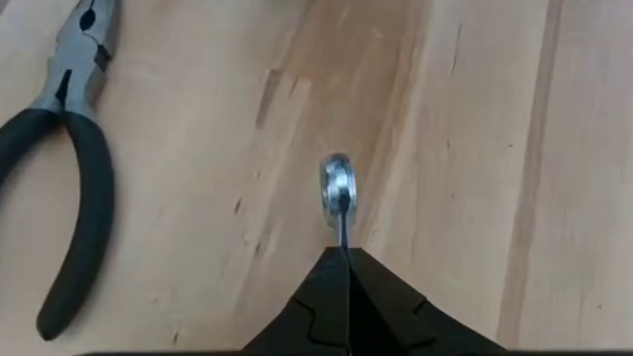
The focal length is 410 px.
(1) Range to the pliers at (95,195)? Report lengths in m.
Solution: Estimated at 0.137 meters.
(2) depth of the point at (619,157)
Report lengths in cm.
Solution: The depth is 16.5 centimeters.
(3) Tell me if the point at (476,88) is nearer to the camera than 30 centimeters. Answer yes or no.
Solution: yes
